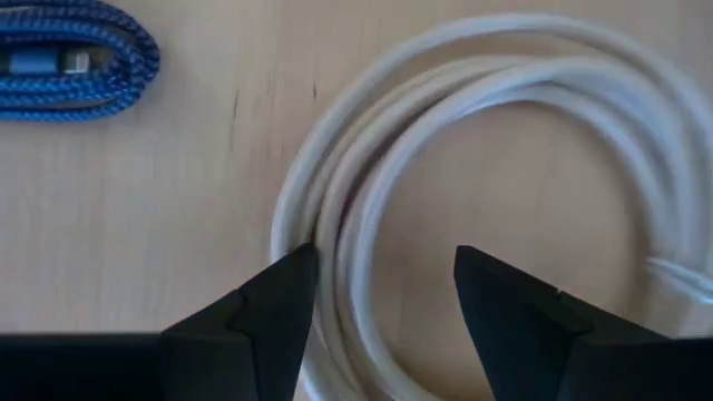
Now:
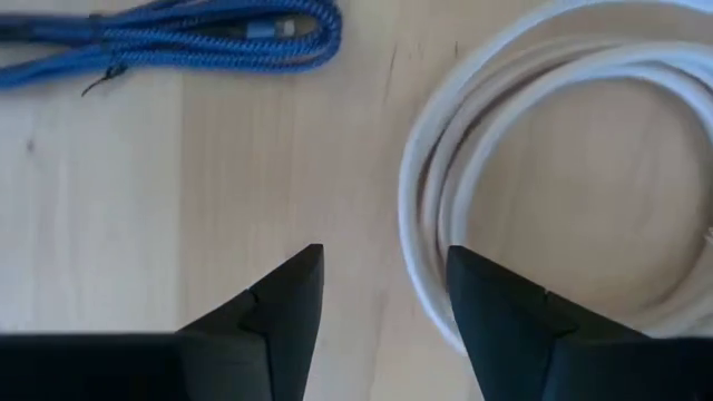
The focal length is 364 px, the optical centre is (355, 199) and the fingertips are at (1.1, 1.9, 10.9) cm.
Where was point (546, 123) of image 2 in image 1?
[440, 158]
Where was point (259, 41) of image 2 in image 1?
[27, 78]
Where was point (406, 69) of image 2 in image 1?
[252, 115]
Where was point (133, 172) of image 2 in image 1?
out of view
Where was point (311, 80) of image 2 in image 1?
[115, 130]
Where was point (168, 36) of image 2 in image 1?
out of view
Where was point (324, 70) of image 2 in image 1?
[134, 117]
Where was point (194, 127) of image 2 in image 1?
out of view
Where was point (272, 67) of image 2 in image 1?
[50, 113]
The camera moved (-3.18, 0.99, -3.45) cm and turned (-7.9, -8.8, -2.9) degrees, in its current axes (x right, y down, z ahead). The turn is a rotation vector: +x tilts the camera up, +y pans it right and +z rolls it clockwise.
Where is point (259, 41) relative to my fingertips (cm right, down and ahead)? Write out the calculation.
Match in image 1: (27, 78)
Lens distortion: small
Corrected for the turn = (27, 78) rotated by (7.9, 8.8, 2.9) degrees = (109, 23)
Disparity in x = 109 - 259 = -150 px
Pixels from centre = 109 - 355 = -246 px
Depth = (focal length · move right - pixels from centre · move ahead) / disparity = (364 · (-3.18) - (-246) · (-3.45)) / (-150) = (-1157.52 - 848.7) / (-150) = -2006.22 / (-150) = 13.4 cm
Right of the camera = (x - centre x) · depth / focal length = (259 - 355) · 13.4 / 364 = -3.5 cm
Down from the camera = (y - centre y) · depth / focal length = (41 - 199) · 13.4 / 364 = -5.8 cm
From the fingertips = (right, down, depth) - fingertips = (-3.5, -5.8, 13.4) - (1.1, 1.9, 10.9) = (-4.6, -7.7, 2.5) cm
Would closing now pinch that exact spot? no
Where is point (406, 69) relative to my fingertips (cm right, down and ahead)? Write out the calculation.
Match in image 1: (252, 115)
Lens distortion: small
Corrected for the turn = (252, 115) rotated by (7.9, 8.8, 2.9) degrees = (313, 60)
Disparity in x = 313 - 406 = -93 px
Pixels from centre = 313 - 355 = -42 px
Depth = (focal length · move right - pixels from centre · move ahead) / disparity = (364 · (-3.18) - (-42) · (-3.45)) / (-93) = (-1157.52 - 144.9) / (-93) = -1302.42 / (-93) = 14.0 cm
Right of the camera = (x - centre x) · depth / focal length = (406 - 355) · 14.0 / 364 = 2.0 cm
Down from the camera = (y - centre y) · depth / focal length = (69 - 199) · 14.0 / 364 = -5.0 cm
From the fingertips = (right, down, depth) - fingertips = (2.0, -5.0, 14.0) - (1.1, 1.9, 10.9) = (0.9, -6.9, 3.1) cm
Would closing now pinch that exact spot? no
